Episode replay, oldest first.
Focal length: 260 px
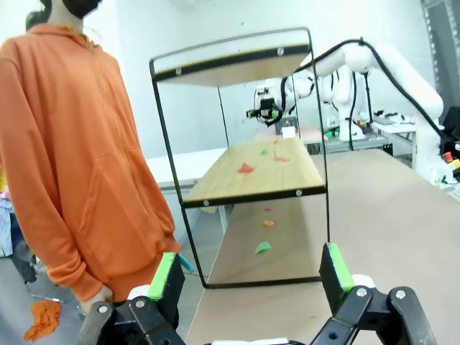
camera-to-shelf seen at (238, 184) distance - 391 mm
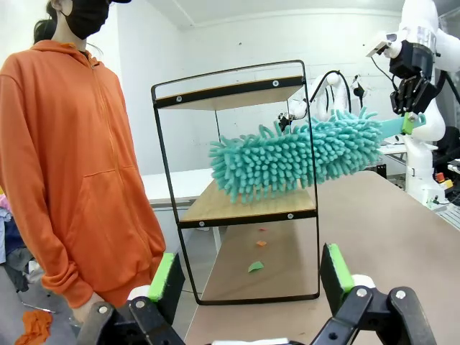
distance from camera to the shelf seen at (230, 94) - 324 mm
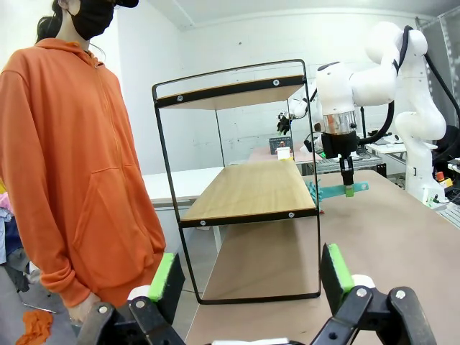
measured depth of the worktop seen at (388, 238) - 511 mm
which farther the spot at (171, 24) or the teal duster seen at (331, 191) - The spot at (171, 24)
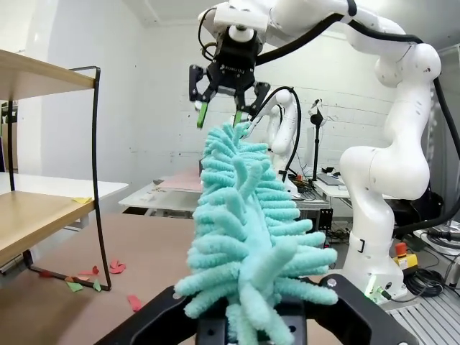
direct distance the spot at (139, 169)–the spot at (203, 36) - 1926 mm
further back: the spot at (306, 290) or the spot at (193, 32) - The spot at (193, 32)
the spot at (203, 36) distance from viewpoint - 2973 mm
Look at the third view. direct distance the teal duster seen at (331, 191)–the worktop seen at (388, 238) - 204 mm
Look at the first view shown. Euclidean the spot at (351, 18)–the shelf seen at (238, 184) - 3837 mm
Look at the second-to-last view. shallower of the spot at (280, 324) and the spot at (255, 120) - The spot at (280, 324)
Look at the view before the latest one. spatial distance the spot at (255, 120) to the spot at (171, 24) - 1770 mm
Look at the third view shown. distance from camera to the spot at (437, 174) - 948 mm
